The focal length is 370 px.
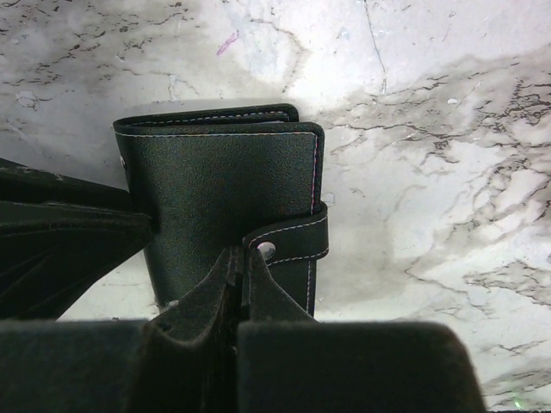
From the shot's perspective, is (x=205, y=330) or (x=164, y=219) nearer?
(x=205, y=330)

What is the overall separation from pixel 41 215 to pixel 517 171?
0.609ft

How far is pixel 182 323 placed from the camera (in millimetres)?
75

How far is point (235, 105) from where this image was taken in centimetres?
14.7

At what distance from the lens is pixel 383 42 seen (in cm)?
13.9

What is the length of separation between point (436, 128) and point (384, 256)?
6.5cm

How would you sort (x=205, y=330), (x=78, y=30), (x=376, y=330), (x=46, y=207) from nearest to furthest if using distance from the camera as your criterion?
1. (x=376, y=330)
2. (x=205, y=330)
3. (x=46, y=207)
4. (x=78, y=30)

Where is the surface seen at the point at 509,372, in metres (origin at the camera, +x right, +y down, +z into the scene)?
(0.143, 0.102, 0.232)

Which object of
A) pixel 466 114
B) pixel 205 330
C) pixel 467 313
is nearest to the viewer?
pixel 205 330

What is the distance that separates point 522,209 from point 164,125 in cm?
16.4

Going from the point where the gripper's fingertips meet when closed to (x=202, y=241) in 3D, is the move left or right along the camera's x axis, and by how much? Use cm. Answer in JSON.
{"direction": "left", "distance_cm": 1.9}

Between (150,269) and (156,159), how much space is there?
0.057 metres

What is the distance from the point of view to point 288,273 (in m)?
0.162

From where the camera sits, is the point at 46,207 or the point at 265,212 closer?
the point at 46,207

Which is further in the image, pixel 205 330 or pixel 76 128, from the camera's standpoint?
pixel 76 128

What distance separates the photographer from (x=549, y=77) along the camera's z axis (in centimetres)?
14.7

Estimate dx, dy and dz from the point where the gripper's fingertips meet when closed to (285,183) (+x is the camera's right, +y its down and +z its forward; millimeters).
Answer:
(16, -29, 0)

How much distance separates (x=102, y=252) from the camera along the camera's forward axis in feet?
0.432

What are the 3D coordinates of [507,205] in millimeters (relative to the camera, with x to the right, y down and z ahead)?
(106, -1, 174)

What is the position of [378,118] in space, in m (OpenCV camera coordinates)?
(0.041, -0.035, 0.152)

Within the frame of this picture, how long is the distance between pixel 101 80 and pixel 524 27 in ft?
0.519

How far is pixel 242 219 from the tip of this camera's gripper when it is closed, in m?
0.016

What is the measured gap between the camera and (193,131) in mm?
139

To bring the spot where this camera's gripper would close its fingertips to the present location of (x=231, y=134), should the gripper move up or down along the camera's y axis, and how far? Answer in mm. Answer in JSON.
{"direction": "up", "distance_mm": 47}

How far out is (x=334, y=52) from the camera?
0.140 m

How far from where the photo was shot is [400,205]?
0.172 m
